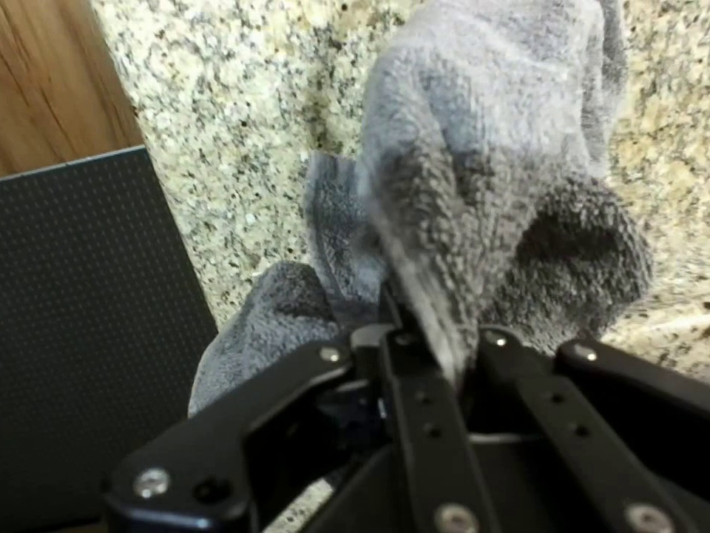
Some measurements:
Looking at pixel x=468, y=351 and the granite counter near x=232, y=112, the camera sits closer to pixel x=468, y=351.
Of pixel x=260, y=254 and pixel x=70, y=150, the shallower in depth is pixel x=260, y=254.
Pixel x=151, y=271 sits 56.8 inches from the camera.
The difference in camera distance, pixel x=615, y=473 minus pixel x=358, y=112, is -14.1 inches.
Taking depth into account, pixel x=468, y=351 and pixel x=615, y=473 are 2.0 inches apart.
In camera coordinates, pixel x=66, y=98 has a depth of 47.2 inches.
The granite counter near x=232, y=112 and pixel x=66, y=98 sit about 39.0 inches from each other.
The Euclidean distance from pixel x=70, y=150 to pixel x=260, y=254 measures 39.6 inches.
